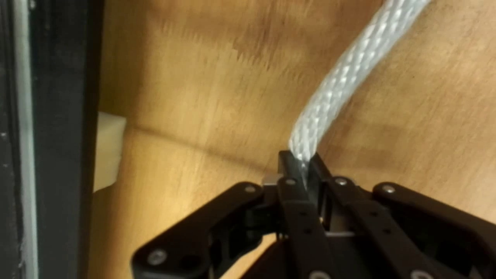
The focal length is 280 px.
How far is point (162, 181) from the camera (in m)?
0.210
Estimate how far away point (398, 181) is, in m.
0.183
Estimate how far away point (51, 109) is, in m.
0.137
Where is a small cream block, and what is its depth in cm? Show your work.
Location: (107, 152)
Endpoints: (107, 187), (112, 114)
Size in the image = sqrt((112 - 107)^2 + (187 - 114)^2) = 73 px
Actual size: about 5.3 cm
Depth = focal length * actual size / size in the image = 280 * 5.3 / 73 = 20.3 cm
